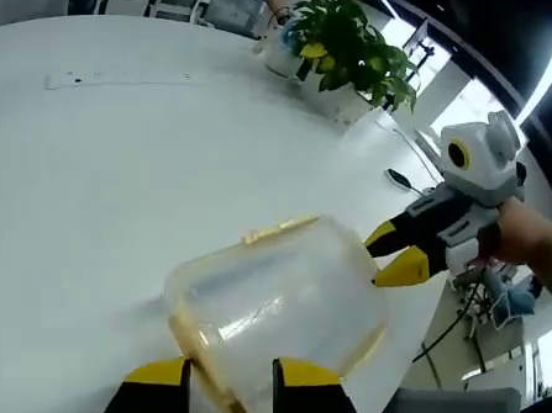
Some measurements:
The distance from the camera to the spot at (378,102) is 24.3 in.
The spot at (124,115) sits 11.4 in from the camera.
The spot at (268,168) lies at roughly 14.5 in from the camera.
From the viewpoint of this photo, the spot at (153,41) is 20.5 in away.
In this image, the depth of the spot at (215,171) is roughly 12.0 in.
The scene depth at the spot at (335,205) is 15.9 in.
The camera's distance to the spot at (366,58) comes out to 20.6 in.
